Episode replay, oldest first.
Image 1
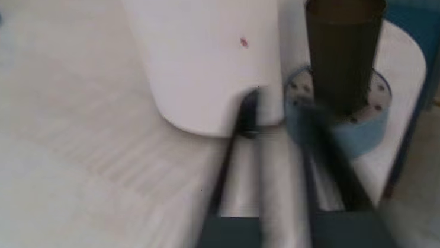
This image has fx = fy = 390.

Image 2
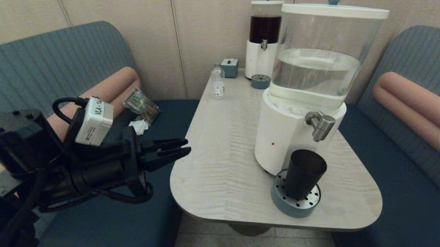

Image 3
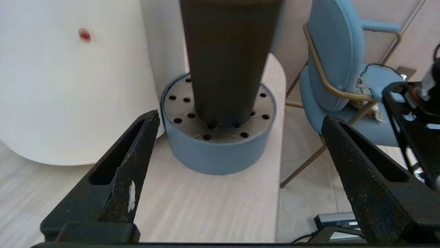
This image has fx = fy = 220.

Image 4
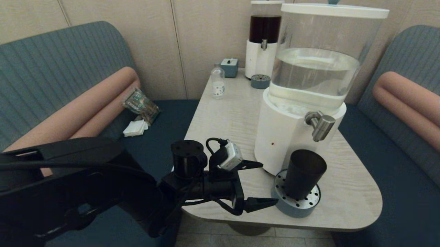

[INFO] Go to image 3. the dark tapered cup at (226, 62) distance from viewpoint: 16.5 centimeters
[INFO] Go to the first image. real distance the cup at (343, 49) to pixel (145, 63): 22.3 centimeters
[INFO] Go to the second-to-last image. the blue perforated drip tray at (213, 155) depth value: 21.4 centimeters
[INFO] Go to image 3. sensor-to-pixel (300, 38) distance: 117.8 centimeters
